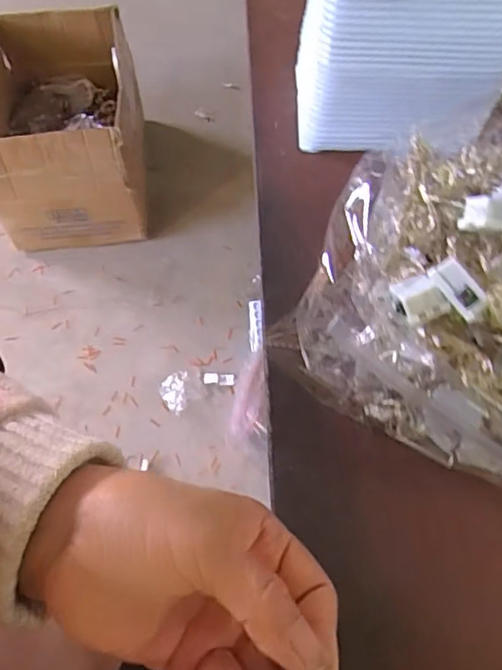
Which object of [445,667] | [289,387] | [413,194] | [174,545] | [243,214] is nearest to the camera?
[174,545]

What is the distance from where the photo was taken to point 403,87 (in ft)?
1.197

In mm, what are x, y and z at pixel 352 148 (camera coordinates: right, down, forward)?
(76, -139, 416)

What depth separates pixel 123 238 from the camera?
1.213 metres

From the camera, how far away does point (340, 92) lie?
1.209ft

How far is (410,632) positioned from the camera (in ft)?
0.994

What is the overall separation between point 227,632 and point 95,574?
2.29 inches

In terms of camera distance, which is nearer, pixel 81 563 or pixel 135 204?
pixel 81 563

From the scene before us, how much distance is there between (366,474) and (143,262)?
3.180 feet

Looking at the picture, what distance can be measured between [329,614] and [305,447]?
0.101 m

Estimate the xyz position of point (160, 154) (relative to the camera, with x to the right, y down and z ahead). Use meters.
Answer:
(-0.212, -0.430, 1.337)

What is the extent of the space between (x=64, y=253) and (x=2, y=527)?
1054mm

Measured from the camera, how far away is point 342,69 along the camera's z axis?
352mm

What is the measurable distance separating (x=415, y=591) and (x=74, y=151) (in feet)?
2.971

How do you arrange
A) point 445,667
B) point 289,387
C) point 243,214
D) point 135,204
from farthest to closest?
point 243,214, point 135,204, point 289,387, point 445,667

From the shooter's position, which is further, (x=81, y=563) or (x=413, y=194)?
(x=413, y=194)

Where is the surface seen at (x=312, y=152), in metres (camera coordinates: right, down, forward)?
(0.047, -0.138, 0.422)

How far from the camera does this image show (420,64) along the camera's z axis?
34.9 cm

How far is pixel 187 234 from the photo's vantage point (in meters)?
1.265

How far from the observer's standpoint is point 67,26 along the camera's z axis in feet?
3.698

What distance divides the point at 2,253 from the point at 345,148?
1007 mm

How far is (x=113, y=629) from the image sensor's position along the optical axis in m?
0.242

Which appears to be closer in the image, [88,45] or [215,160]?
[88,45]
